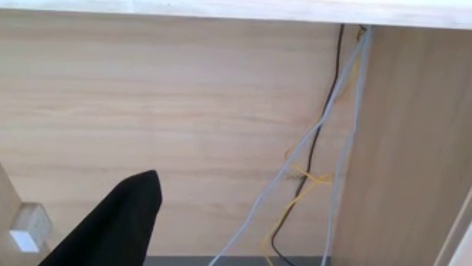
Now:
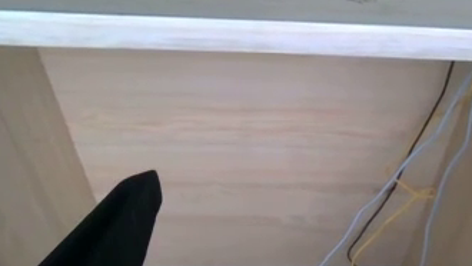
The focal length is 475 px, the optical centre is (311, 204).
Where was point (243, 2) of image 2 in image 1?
out of view
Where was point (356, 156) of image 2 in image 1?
[264, 141]
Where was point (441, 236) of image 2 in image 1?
[348, 222]
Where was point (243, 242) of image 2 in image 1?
[167, 228]
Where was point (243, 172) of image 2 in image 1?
[153, 156]
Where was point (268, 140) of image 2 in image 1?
[172, 125]
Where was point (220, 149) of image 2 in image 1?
[126, 133]
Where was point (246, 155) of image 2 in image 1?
[153, 139]
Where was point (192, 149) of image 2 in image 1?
[98, 133]
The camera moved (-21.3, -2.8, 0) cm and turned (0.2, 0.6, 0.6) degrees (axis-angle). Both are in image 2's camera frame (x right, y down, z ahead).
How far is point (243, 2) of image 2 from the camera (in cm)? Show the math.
Same point in image 1: out of view, so can't triangulate
Depth by eye ≈ 24.5 cm
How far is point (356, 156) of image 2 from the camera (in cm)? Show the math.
Same point in image 1: (264, 141)
Lens distortion: small
Without the rotation = (264, 141) rotated by (-0.2, -0.6, -0.6) degrees = (258, 143)
Shift in x = 258 - 356 = -98 px
Pixels from centre = 258 - 311 = -53 px
Depth = (focal length × move right - pixels from centre × move ahead) / shift = (475 × (-21.3) - (-53) × 0) / (-98) = (-10117.5 - 0) / (-98) = -10117.5 / (-98) = 103.2 cm
